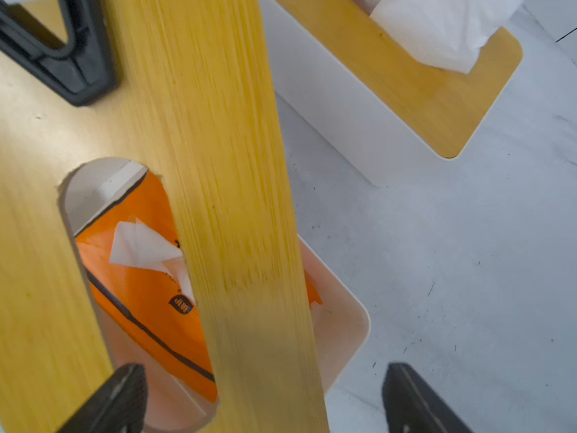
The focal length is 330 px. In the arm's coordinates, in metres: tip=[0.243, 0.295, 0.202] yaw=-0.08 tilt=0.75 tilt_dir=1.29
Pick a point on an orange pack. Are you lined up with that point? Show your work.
Orange pack: pixel (139, 296)
Where the gripper would land if lowered vertically: (251, 359)
Error right in the image ≈ -0.055 m
Error up in the image ≈ 0.021 m
Image right, in the arm's axes = (cos(yaw), sin(yaw)) = (cos(-0.08), sin(-0.08)) = (0.997, -0.080)
Image up, in the arm's axes = (-sin(yaw), cos(yaw)) = (0.080, 0.997)
Move = error right × image right + error up × image up = -0.055 × (0.997, -0.080) + 0.021 × (0.080, 0.997) = (-0.053, 0.025) m
Target = tip + move = (0.243, 0.295) + (-0.053, 0.025) = (0.190, 0.320) m
Distance to move = √((-0.053)² + 0.025²) = 0.059 m
Lined up (within 0.02 m)? 0.059 ≥ 0.02, so no
